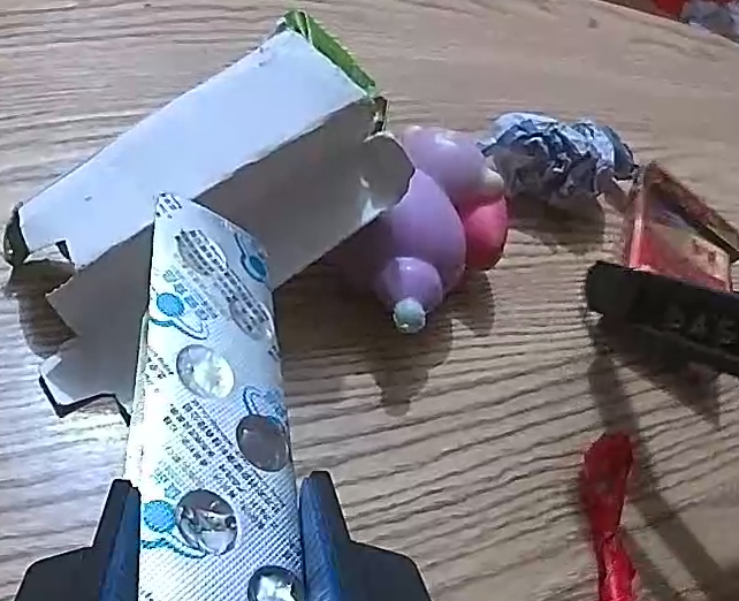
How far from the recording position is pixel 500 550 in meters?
0.190

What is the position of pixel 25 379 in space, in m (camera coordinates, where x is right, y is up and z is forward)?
(-0.093, -0.021, 0.175)

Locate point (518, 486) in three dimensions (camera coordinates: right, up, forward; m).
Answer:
(0.047, -0.055, 0.206)

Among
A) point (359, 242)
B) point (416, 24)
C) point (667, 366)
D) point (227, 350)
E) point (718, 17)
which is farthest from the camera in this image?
point (718, 17)

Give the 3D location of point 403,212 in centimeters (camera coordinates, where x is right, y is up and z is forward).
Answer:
(1.0, 2.6, 21.0)

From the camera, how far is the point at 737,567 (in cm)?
21.4

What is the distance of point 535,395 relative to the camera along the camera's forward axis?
9.08 inches

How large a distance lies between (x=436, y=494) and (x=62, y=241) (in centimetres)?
12.5

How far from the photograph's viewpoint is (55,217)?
0.176m

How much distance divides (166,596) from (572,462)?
157 mm

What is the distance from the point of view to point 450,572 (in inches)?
7.14

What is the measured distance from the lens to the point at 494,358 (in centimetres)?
23.4

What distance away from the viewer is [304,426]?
195 mm

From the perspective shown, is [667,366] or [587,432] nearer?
[587,432]

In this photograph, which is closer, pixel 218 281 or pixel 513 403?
pixel 218 281

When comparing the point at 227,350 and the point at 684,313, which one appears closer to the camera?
the point at 227,350

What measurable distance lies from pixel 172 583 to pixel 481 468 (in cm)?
12.7

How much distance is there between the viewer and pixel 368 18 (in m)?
0.360

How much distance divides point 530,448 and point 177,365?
131 mm

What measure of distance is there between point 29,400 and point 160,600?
10.2cm

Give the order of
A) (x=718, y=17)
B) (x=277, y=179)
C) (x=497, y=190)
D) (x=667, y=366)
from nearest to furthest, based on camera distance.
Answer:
(x=277, y=179)
(x=497, y=190)
(x=667, y=366)
(x=718, y=17)

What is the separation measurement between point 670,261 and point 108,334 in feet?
0.694

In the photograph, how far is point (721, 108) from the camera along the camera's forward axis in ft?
1.511
